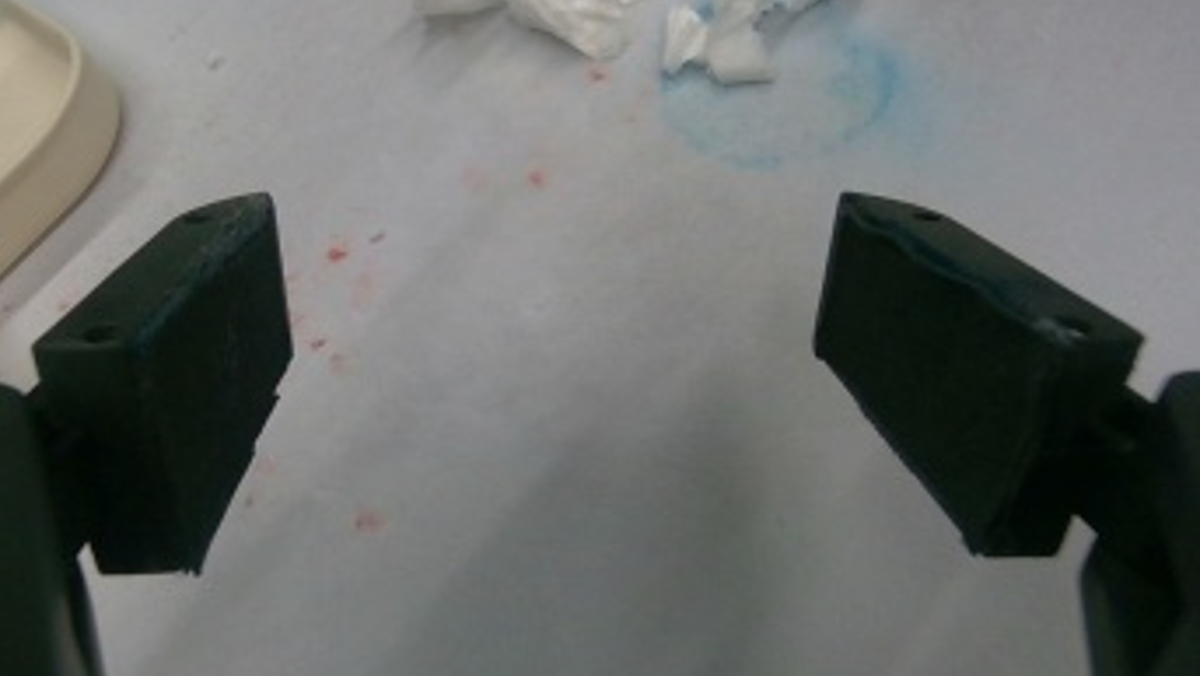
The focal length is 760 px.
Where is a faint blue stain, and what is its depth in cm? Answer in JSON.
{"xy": [837, 106], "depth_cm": 14.6}
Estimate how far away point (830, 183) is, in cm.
13.8
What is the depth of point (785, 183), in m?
0.141
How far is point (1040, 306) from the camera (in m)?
0.071
